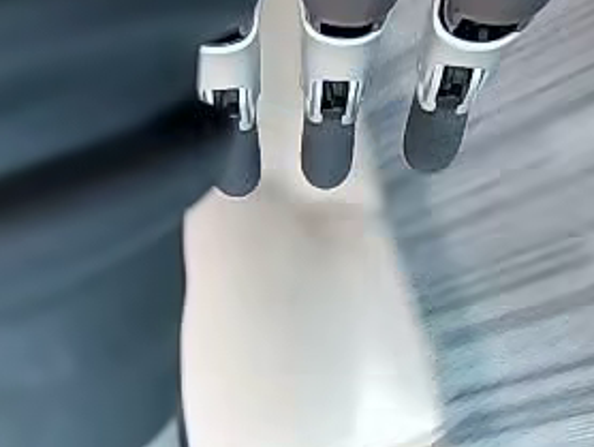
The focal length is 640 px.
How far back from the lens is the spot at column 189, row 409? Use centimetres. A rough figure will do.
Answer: 30 centimetres
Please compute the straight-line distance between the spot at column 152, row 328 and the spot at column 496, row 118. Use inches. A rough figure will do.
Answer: 23 inches
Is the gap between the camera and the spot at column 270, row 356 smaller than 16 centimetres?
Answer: no
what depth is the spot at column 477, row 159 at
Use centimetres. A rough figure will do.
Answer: 60 centimetres
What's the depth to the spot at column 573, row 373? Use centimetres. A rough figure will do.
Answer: 55 centimetres
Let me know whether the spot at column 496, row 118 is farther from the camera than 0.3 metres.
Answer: yes
